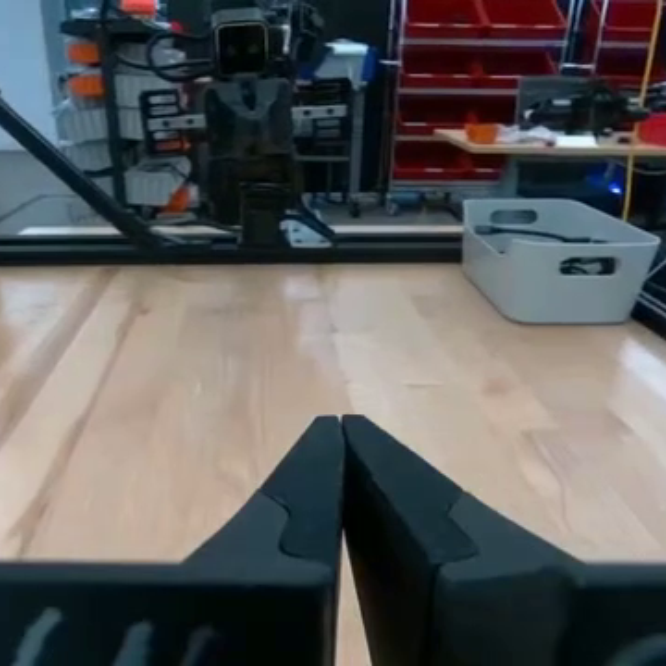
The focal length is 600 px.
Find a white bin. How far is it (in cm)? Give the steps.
Location: (531, 271)
Opposite edges: (463, 261), (652, 261)
Size in pixels = 652 − 463 = 189 px
True size ≈ 18.4 cm
Depth = focal length × true size / size in pixels = 600 × 18.4 / 189 = 58.4 cm
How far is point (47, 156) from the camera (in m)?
0.684
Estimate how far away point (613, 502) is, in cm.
33.7
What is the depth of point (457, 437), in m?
0.395
